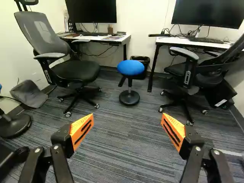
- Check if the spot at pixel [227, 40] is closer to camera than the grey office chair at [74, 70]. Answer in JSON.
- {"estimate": false}
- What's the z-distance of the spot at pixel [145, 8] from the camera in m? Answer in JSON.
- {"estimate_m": 1.36}
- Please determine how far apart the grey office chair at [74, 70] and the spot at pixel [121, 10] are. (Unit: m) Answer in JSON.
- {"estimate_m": 1.27}
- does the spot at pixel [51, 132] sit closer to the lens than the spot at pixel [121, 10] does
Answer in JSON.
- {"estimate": true}
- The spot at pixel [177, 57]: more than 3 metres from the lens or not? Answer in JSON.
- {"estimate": false}
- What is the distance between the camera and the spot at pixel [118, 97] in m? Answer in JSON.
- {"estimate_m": 1.51}
